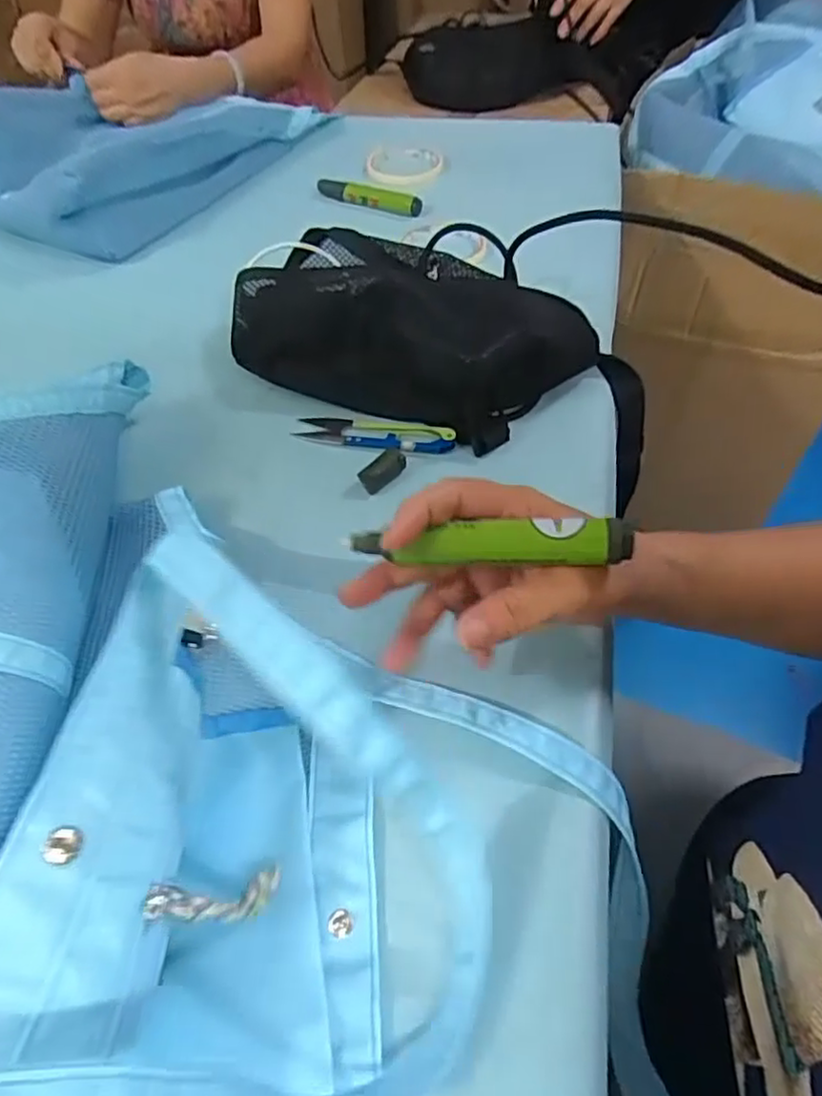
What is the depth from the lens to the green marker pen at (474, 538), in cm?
27.1
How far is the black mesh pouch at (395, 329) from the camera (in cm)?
49.6
